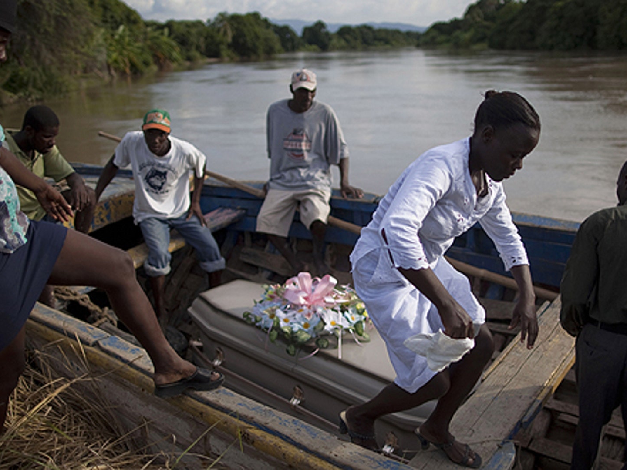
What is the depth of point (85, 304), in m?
3.822
